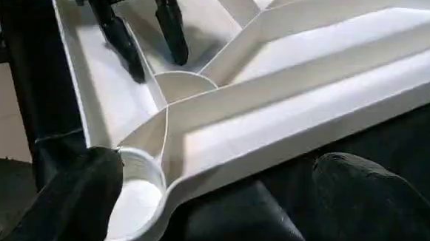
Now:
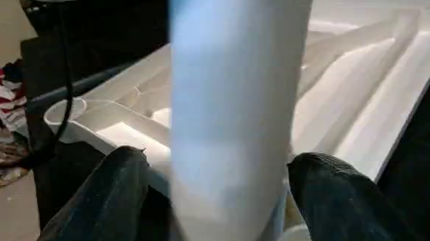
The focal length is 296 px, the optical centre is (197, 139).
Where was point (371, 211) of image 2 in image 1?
on the gripper
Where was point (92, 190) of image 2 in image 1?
on the gripper
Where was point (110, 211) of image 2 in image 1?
on the gripper
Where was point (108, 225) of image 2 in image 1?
on the gripper
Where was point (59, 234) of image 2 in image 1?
on the gripper
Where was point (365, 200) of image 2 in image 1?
on the gripper
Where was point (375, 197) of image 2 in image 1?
on the gripper
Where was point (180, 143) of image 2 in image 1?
moved
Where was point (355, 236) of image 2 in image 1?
on the gripper
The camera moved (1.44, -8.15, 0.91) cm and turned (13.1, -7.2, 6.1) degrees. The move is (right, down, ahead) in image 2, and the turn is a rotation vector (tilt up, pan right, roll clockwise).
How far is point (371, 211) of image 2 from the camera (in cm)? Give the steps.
Same point in image 1: it moves with the camera, so can't triangulate
Depth by eye ≈ 6.4 cm
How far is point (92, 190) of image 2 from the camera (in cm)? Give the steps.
Same point in image 1: it moves with the camera, so can't triangulate
Depth by eye ≈ 7.3 cm
